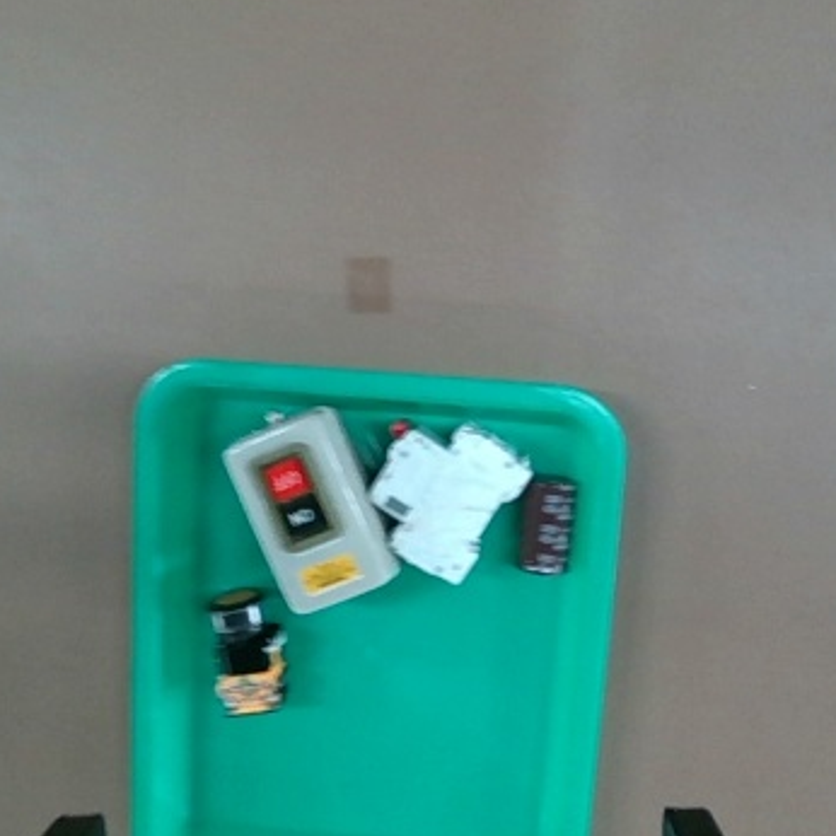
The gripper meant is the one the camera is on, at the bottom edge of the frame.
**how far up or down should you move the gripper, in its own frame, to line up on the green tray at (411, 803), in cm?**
You'd move 16.9 centimetres down.

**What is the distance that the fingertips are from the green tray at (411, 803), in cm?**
The green tray at (411, 803) is 41.8 centimetres away.

